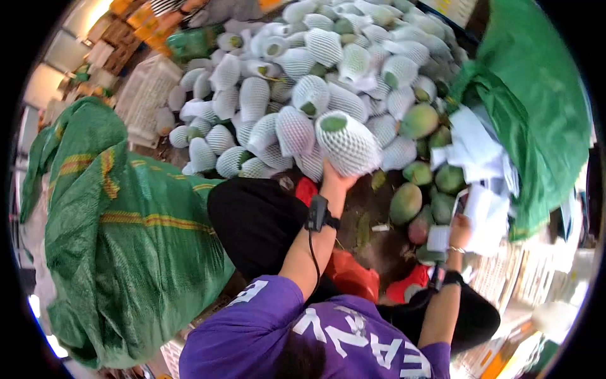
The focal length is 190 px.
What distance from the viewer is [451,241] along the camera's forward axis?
0.400 meters

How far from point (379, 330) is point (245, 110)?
792mm

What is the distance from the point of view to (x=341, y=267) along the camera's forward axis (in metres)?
0.601

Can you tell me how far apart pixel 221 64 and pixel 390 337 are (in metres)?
1.037

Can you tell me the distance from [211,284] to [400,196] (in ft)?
2.204

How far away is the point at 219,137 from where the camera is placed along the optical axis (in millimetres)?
782

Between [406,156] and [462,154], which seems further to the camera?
[406,156]

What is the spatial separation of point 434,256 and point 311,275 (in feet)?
1.697

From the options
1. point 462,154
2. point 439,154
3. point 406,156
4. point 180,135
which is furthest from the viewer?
point 180,135

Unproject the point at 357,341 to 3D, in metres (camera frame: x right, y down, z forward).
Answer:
(0.073, 0.216, 0.207)

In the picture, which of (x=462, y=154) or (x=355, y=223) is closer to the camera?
(x=462, y=154)

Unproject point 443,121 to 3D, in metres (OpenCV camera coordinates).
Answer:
(0.502, -0.252, 0.547)

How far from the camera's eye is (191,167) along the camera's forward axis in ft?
2.524

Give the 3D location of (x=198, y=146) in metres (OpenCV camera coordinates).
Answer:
(-0.489, -0.198, 0.767)

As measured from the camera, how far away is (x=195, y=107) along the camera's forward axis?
777mm

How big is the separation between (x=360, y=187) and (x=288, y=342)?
0.641 m

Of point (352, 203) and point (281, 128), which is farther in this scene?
point (352, 203)

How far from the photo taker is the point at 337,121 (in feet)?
1.187

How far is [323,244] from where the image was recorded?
0.381 metres

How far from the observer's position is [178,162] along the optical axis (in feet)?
3.006

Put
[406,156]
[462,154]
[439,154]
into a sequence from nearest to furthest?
[462,154]
[439,154]
[406,156]

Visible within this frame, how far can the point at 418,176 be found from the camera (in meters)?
0.632

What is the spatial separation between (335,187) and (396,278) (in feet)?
1.724
